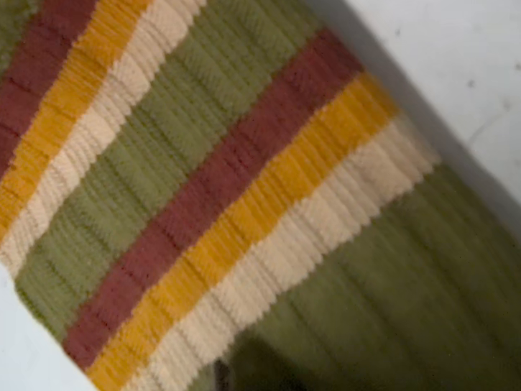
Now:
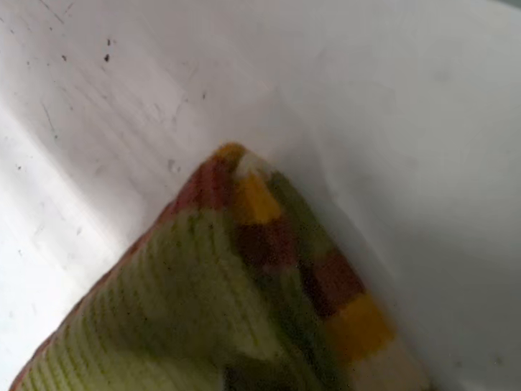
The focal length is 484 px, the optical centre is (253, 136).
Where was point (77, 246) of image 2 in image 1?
hidden
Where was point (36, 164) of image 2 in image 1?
out of view
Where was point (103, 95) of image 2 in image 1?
out of view
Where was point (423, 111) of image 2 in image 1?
out of view
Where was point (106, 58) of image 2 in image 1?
out of view
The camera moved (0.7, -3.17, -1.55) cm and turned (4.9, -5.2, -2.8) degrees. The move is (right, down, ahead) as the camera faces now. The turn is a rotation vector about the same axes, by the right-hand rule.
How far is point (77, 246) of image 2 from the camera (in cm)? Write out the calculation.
In image 1: hidden, so can't triangulate
Estimated depth: about 14.2 cm
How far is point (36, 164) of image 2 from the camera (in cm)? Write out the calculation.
In image 1: out of view, so can't triangulate
Estimated depth: about 15.2 cm
